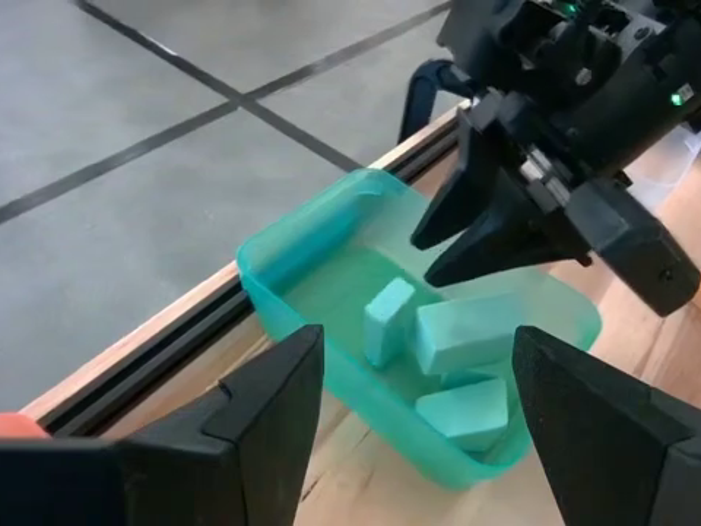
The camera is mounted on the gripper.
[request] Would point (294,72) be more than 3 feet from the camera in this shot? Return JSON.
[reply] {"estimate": true}
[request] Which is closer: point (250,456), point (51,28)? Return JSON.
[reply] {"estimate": "point (250,456)"}
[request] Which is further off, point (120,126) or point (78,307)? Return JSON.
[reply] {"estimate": "point (120,126)"}
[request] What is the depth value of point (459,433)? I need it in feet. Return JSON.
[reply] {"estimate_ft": 0.8}
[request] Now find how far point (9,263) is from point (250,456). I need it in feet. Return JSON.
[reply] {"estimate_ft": 5.3}
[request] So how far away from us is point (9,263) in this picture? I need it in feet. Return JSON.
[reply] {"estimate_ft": 4.5}
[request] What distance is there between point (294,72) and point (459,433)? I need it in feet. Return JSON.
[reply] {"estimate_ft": 7.2}
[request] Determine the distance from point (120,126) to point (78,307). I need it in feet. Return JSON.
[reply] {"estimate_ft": 2.7}
